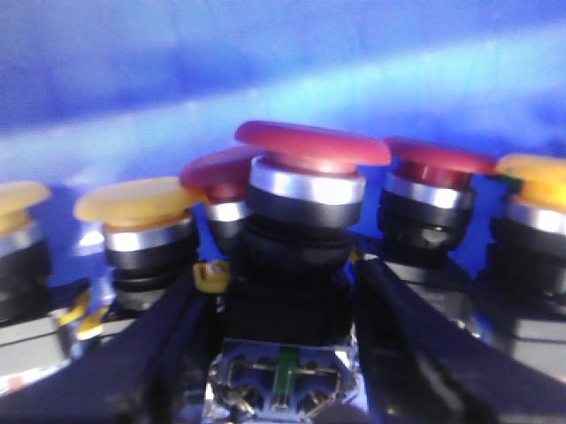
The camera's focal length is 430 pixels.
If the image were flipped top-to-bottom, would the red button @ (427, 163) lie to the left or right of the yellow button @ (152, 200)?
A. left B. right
B
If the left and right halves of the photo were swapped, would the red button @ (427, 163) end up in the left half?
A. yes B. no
A
